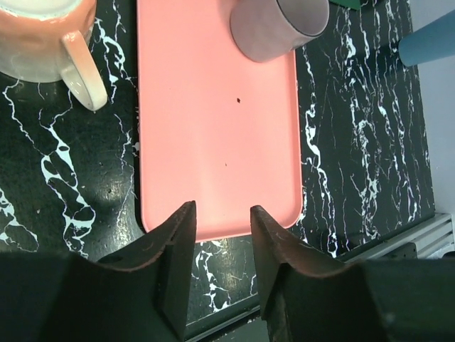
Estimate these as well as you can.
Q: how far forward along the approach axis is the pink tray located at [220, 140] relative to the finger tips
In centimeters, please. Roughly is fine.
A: 16
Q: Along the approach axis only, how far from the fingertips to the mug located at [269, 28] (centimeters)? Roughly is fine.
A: 23
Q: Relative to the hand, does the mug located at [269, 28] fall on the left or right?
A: right
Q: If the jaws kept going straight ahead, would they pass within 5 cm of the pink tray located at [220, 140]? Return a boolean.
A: false
